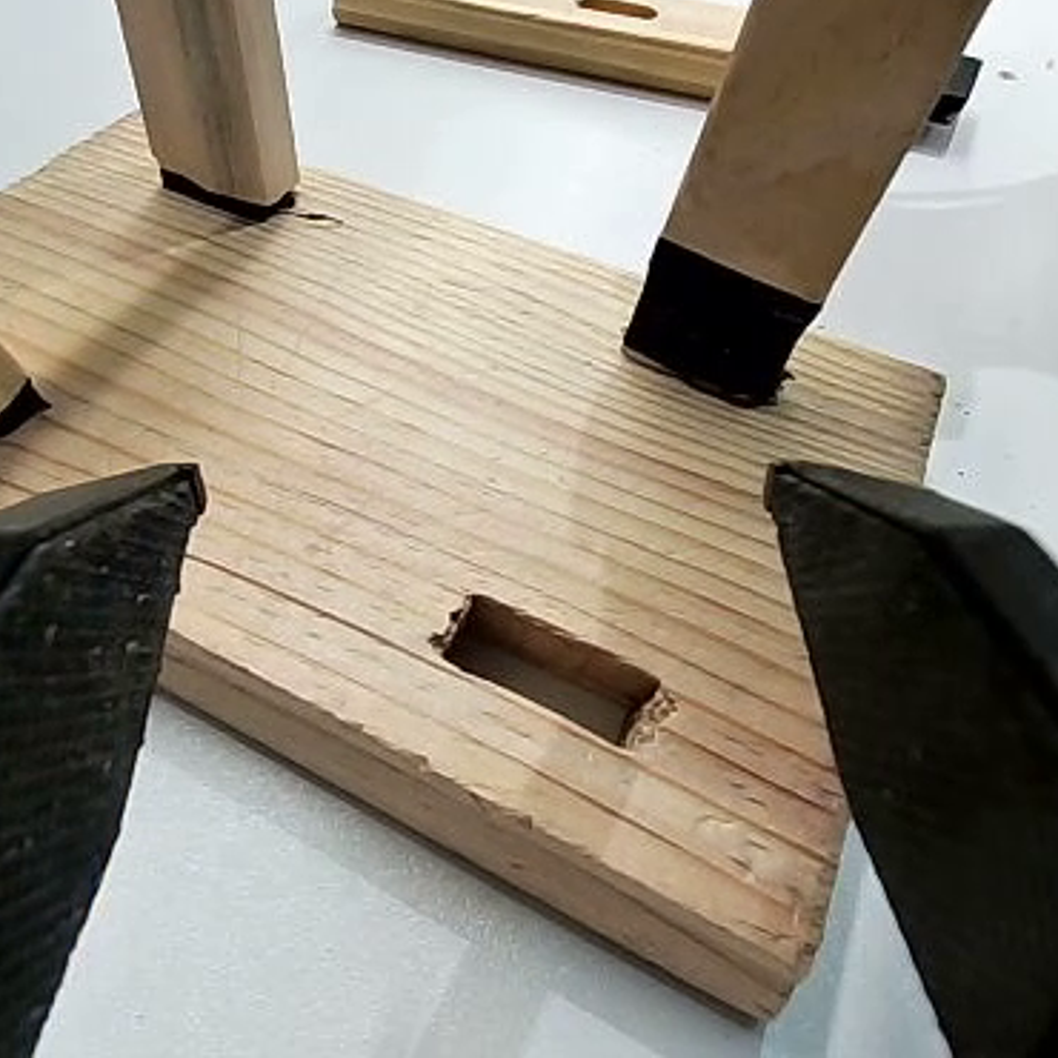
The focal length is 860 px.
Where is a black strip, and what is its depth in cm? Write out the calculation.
Location: (707, 321)
Edge pixels: (641, 296), (788, 359)
Span in the image = √((788 − 641)² + (359 − 296)²) = 160 px
Physical span ≈ 3.5 cm
Depth = focal length × physical span / span in the image = 860 × 3.5 / 160 = 18.8 cm
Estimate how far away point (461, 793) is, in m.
0.137
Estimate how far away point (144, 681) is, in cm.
8.6
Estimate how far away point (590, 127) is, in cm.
32.0
